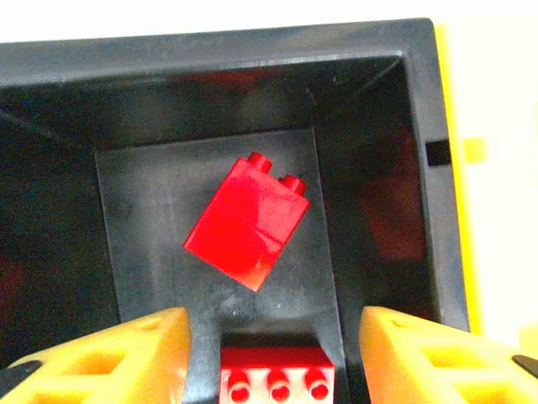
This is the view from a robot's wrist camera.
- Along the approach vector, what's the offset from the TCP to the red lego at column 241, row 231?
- I'd say 0.033 m.
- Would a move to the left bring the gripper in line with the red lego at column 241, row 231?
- yep
